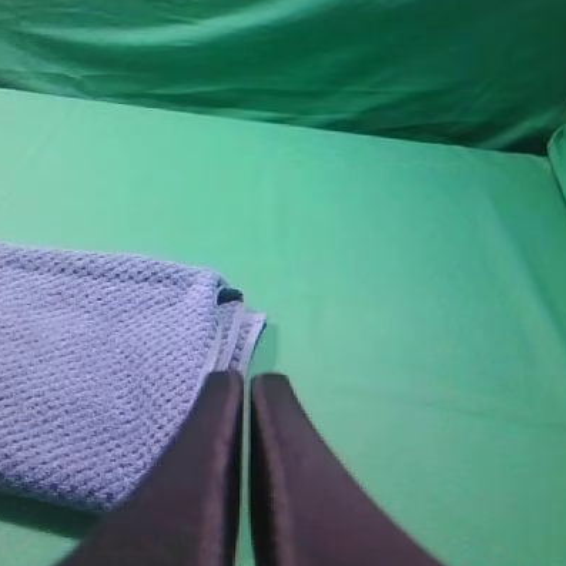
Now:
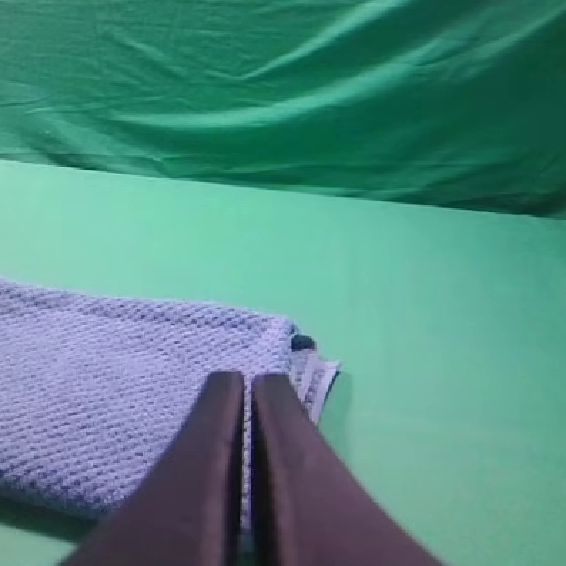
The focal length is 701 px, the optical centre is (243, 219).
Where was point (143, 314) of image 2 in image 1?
[62, 267]
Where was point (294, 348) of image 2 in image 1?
[220, 302]
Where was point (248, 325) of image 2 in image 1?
[174, 280]
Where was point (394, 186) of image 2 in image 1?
[326, 111]
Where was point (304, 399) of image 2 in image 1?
[231, 358]
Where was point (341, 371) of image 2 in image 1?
[267, 323]
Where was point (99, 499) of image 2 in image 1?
[19, 477]
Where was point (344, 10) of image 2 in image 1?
out of view
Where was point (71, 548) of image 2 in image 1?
out of view
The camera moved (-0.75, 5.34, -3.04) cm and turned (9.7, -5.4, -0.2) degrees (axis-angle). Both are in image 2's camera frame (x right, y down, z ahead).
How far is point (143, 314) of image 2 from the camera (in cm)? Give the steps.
In image 1: (62, 267)
Lens distortion: small
Without the rotation = (62, 267) rotated by (-9.7, 5.4, 0.2) degrees = (127, 386)
Parallax in y = 386 - 314 = 72 px
Pixels from centre = 386 - 219 = 167 px
Depth = (focal length × move down - pixels from centre × move ahead) / parallax = (701 × 5.34 - 167 × (-3.04)) / 72 = (3743.34 - (-507.68)) / 72 = 4251.02 / 72 = 59.0 cm
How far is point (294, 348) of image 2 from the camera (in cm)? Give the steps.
In image 1: (220, 302)
Lens distortion: small
Without the rotation = (220, 302) rotated by (-9.7, 5.4, 0.2) degrees = (286, 426)
Parallax in y = 426 - 348 = 78 px
Pixels from centre = 426 - 219 = 207 px
Depth = (focal length × move down - pixels from centre × move ahead) / parallax = (701 × 5.34 - 207 × (-3.04)) / 78 = (3743.34 - (-629.28)) / 78 = 4372.62 / 78 = 56.1 cm
